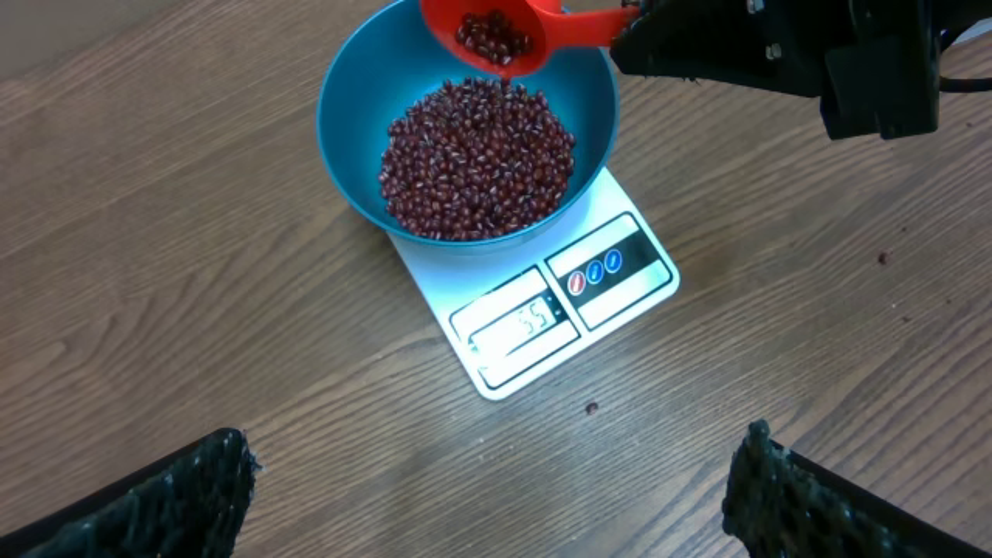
the white scale at 543,318 lateral displacement: Right 29 millimetres.
the stray bean at 882,258 separation from fingertips: 365 millimetres.
measured depth of the white scale at 543,318: 325 millimetres.
